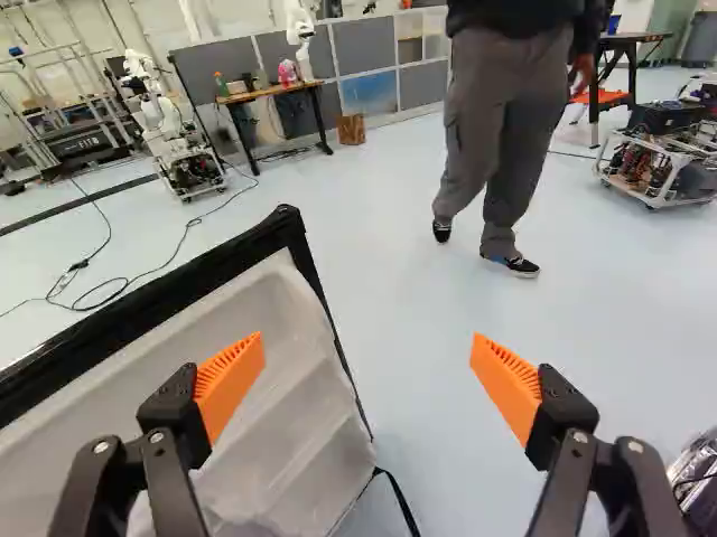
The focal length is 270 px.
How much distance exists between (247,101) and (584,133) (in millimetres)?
3412

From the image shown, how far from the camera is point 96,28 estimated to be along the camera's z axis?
4.269m

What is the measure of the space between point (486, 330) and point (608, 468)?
1.105 metres

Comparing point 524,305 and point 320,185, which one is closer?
point 524,305

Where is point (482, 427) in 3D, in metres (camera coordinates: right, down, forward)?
(0.355, 0.468, 0.839)

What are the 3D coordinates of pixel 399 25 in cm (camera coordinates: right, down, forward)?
(36.0, -306.9, 316.6)

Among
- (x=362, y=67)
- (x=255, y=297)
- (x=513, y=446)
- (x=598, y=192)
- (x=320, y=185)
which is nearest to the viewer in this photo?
(x=255, y=297)

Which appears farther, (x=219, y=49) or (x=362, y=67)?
(x=362, y=67)

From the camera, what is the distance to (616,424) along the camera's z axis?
806 millimetres

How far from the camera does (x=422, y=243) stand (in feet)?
5.337

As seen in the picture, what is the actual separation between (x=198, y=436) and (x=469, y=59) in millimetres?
1070

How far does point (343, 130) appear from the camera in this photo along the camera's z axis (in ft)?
10.580

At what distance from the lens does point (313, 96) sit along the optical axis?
2886 millimetres

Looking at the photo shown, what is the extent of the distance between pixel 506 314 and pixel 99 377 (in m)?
1.257

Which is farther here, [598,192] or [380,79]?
[380,79]

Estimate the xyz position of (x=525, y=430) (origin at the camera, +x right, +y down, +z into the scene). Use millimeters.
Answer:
(72, 69, 121)

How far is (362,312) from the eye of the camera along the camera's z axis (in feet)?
4.144

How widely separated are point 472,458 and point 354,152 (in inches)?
119.66

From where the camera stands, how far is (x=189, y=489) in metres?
0.085

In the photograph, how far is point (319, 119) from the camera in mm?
3015

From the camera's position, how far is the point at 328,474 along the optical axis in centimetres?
54.0

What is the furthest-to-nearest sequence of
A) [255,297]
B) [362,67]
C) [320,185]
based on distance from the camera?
1. [362,67]
2. [320,185]
3. [255,297]

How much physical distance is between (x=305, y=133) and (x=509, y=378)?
3791mm
